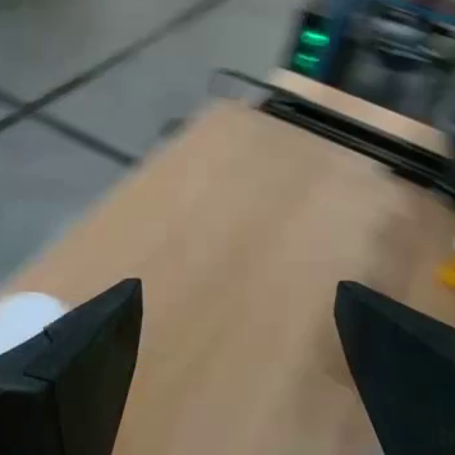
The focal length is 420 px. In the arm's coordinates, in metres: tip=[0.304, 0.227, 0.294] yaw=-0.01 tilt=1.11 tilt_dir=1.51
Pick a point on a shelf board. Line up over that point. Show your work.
Shelf board: at (284, 251)
Spot straight below the gripper: below the picture
Offset right in the picture ≈ 0.116 m
Offset up in the picture ≈ 0.282 m
Picture right, in the arm's axes = (cos(yaw), sin(yaw)) = (cos(-0.01), sin(-0.01)) = (1.000, -0.010)
Picture up, in the arm's axes = (-sin(yaw), cos(yaw)) = (0.010, 1.000)
Move = offset right * picture right + offset up * picture up = 0.116 * (1.000, -0.010) + 0.282 * (0.010, 1.000) = (0.119, 0.281) m
New position = tip + move = (0.304, 0.227) + (0.119, 0.281) = (0.423, 0.508) m
Length of the move = sqrt(0.119^2 + 0.281^2) = 0.305 m
Lined up before the move (within 0.02 m)? 0.305 >= 0.02, so no
